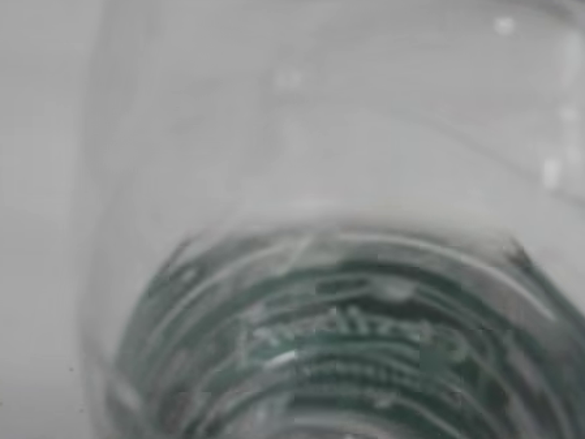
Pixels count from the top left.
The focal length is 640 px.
- Estimate how far from the lens the surface at (409, 150) is. Report lengths in m. Roughly is fine.
- Approx. 0.32 m.
- Estimate how far from the lens the surface at (382, 68) is. Report lengths in m. Roughly is fine.
- Approx. 0.40 m.
- Estimate how far from the lens the surface at (43, 209) is. Report lengths in m. Roughly is fine.
- Approx. 0.27 m.
- Estimate how far from the lens the surface at (156, 123) is. Report lengths in m. Roughly is fine.
- Approx. 0.34 m.
- Estimate how far from the lens the surface at (72, 82) is. Report lengths in m. Roughly is fine.
- Approx. 0.39 m.
- Estimate how far from the lens the surface at (26, 202) is. Report lengths in m. Roughly is fine.
- Approx. 0.28 m.
- So how far away from us is the surface at (336, 163) in this picture (m)? Roughly is fine.
- Approx. 0.31 m.
- Roughly how far is the surface at (72, 82) from the surface at (26, 202) in the actual scene (m)? Roughly is fine.
- Approx. 0.14 m.
